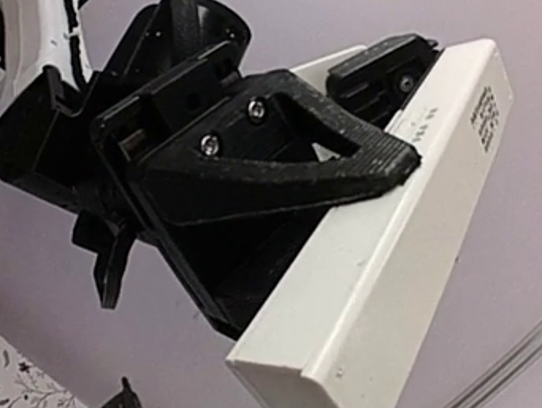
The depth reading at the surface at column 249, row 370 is 10.0 centimeters.
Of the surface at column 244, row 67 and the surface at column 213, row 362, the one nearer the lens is the surface at column 244, row 67.
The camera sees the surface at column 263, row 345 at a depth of 10.0 centimeters.
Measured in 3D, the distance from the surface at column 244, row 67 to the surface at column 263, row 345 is 54.8 centimeters.
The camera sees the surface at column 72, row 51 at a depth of 34.9 centimeters.
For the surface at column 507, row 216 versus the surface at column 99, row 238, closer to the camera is the surface at column 99, row 238.
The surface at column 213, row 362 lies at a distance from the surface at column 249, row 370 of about 69.4 centimeters.
